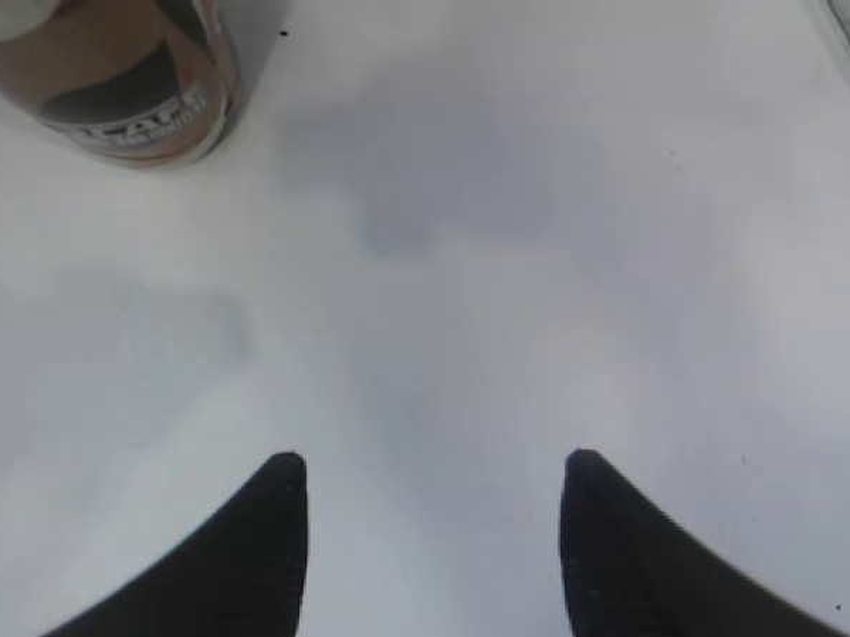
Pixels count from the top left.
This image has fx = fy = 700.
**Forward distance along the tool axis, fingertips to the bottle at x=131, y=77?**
~0.056 m

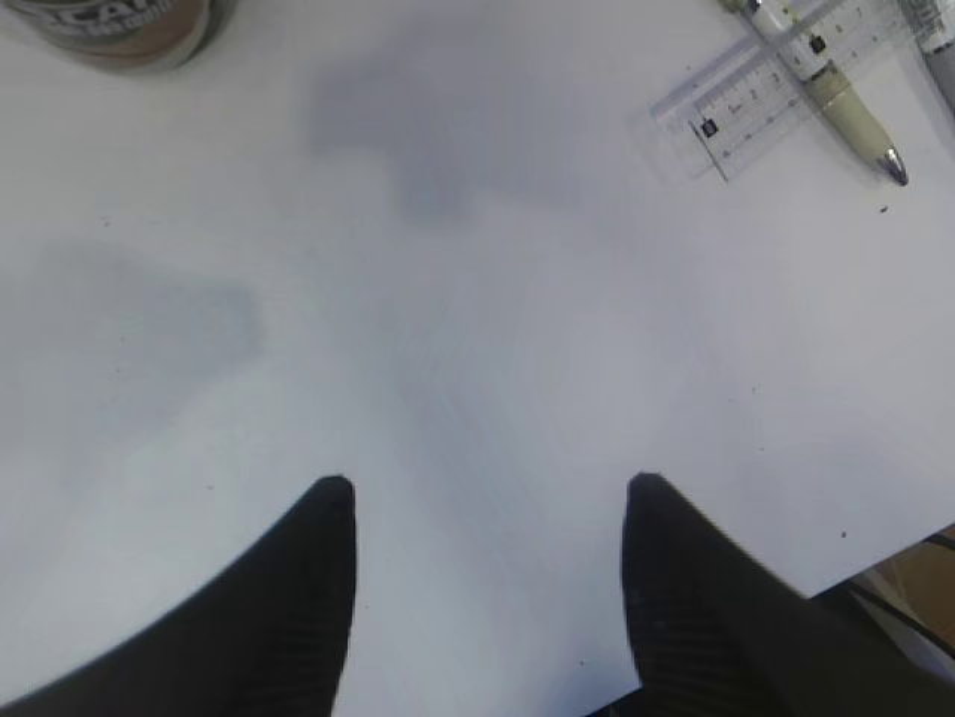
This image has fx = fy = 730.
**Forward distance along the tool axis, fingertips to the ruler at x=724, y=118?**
~0.175 m

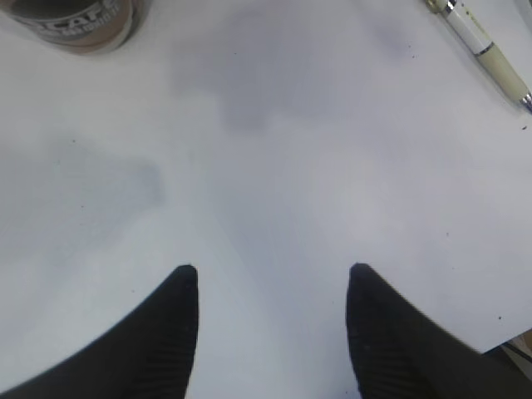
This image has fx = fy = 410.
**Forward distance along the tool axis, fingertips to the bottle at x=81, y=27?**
~0.086 m

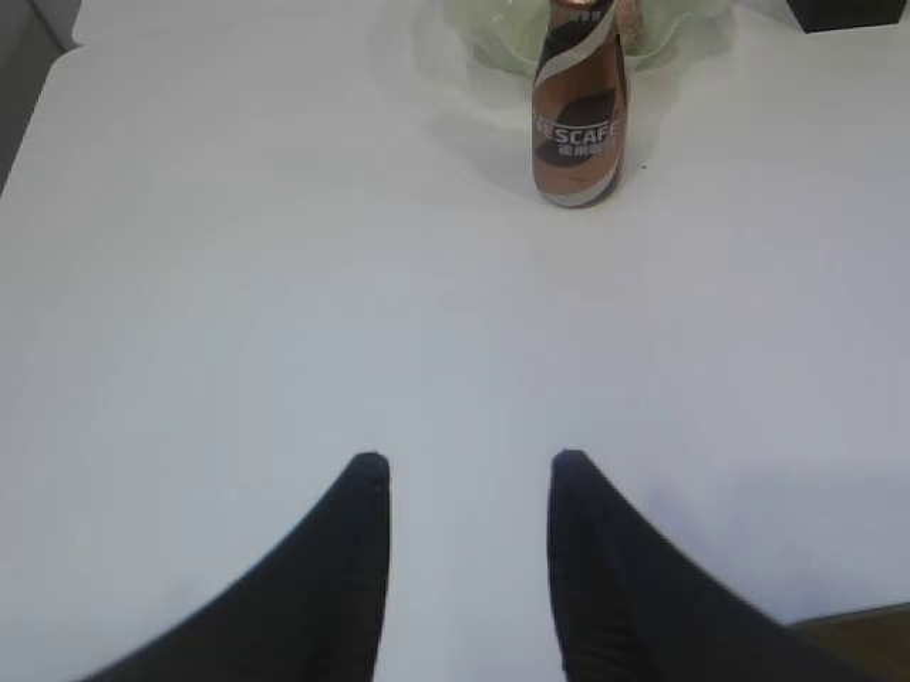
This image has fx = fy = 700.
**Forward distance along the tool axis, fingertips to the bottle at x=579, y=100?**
~0.306 m

